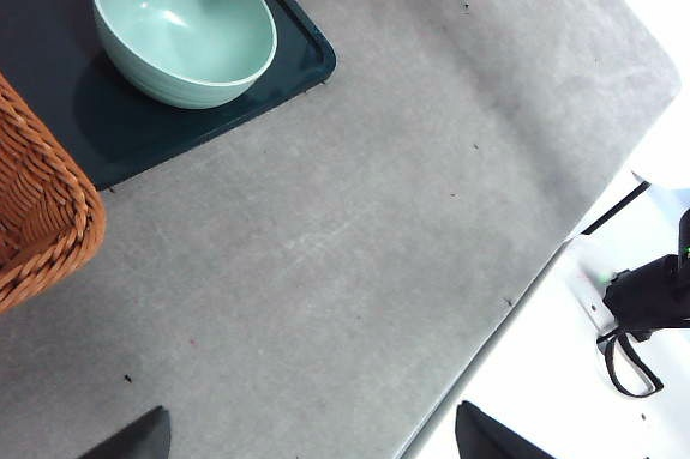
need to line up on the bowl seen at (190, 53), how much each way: 3.8 inches left, 3.7 inches up
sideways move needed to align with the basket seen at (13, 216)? 6.5 inches left
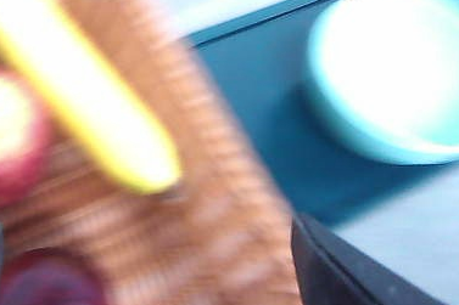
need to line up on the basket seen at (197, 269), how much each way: 1.0 inches right, 4.9 inches down
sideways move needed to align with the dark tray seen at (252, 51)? 2.9 inches right
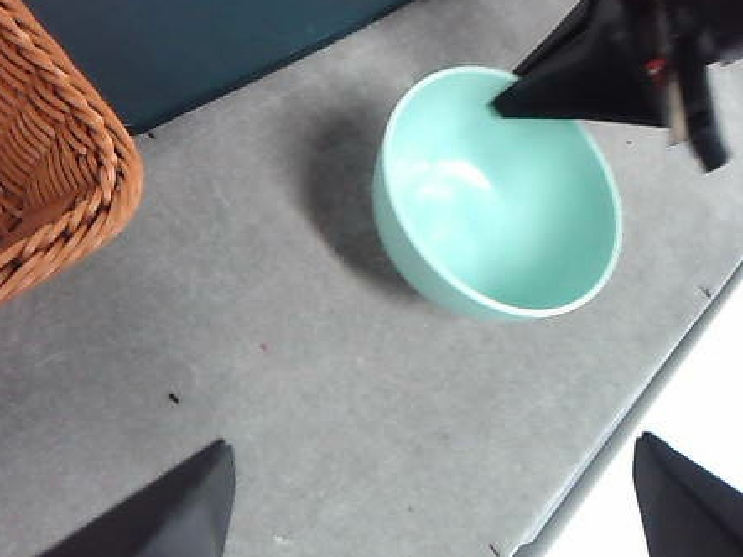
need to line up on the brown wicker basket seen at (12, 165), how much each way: 6.5 inches left, 0.3 inches up
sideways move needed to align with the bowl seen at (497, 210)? 1.2 inches right
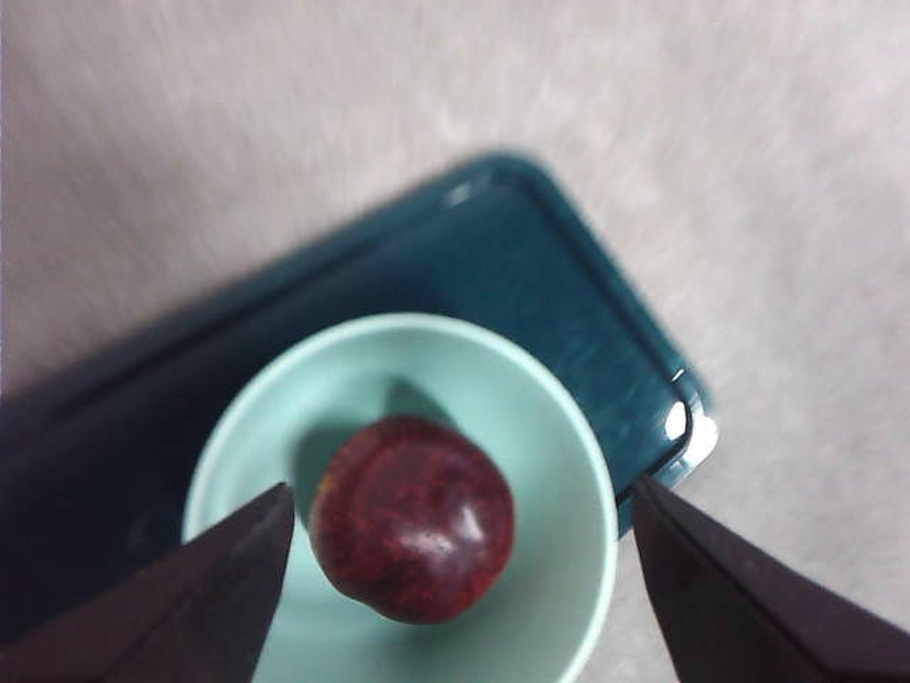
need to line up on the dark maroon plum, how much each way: 0.6 inches left, 1.4 inches down
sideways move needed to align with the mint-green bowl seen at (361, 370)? 1.5 inches left
